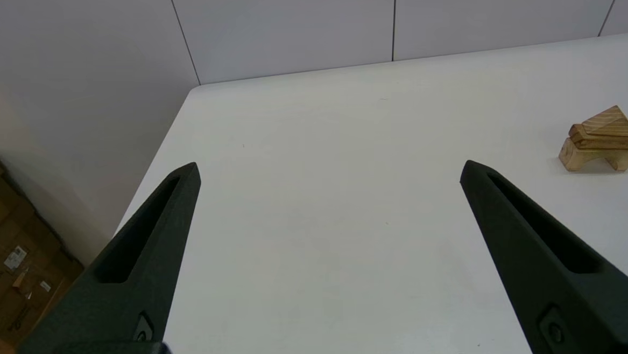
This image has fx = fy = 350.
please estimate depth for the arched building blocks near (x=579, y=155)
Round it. Roughly 16in from the viewpoint.
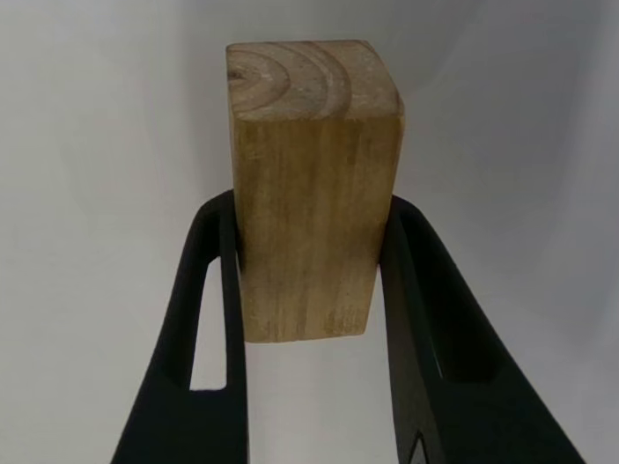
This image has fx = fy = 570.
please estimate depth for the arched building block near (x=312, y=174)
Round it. Roughly 4in from the viewpoint.
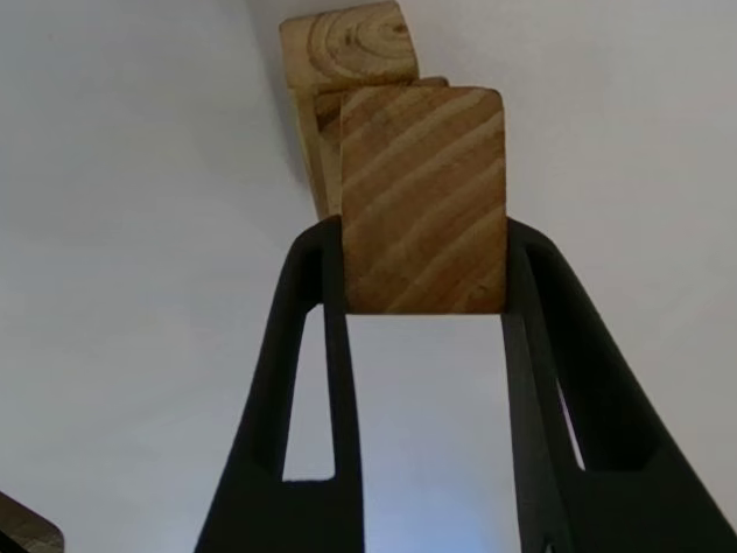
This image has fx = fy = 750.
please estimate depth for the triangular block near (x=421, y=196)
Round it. Roughly 4in from the viewpoint.
